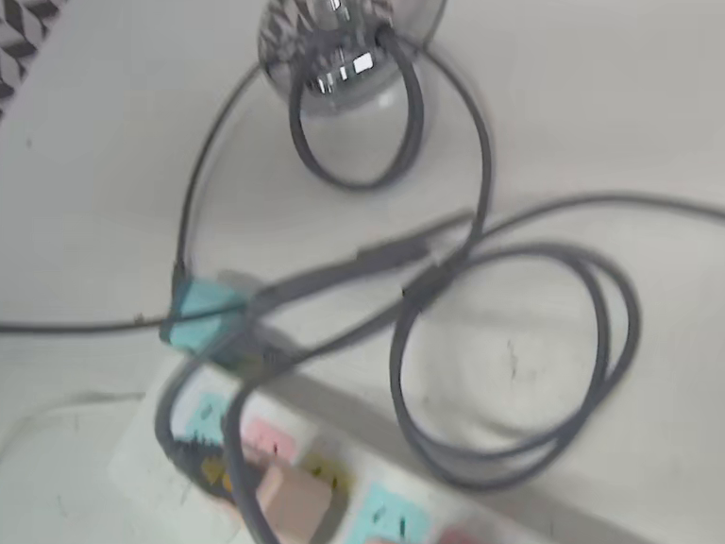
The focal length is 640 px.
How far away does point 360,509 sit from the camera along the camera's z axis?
27.8 cm

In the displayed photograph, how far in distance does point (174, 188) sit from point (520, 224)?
285 mm

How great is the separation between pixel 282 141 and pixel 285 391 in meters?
0.177

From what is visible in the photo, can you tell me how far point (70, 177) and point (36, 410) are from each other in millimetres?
202

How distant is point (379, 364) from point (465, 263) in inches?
2.67

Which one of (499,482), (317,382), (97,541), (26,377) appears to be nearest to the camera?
(499,482)

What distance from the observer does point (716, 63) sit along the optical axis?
308mm

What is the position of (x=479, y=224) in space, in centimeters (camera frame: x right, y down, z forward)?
(6.5, -2.3, 34.0)

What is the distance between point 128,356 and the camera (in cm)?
45.2

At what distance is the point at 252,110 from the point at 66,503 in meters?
0.280

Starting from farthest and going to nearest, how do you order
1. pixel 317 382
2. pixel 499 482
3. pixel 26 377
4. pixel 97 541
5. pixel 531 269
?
pixel 26 377, pixel 97 541, pixel 317 382, pixel 531 269, pixel 499 482

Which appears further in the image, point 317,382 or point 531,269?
point 317,382

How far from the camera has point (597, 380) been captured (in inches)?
10.48

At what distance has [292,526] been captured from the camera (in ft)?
0.870

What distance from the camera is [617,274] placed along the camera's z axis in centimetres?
28.4

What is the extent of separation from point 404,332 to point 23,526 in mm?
294

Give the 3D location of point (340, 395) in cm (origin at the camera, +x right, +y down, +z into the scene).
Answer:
(-0.9, 6.3, 34.1)

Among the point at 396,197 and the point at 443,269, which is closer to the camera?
the point at 443,269

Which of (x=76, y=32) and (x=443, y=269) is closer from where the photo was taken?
(x=443, y=269)

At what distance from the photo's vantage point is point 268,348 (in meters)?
0.377

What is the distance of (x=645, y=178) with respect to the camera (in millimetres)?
301

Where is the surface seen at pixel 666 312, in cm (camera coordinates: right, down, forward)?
(13.7, 1.7, 26.5)

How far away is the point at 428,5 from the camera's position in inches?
17.39
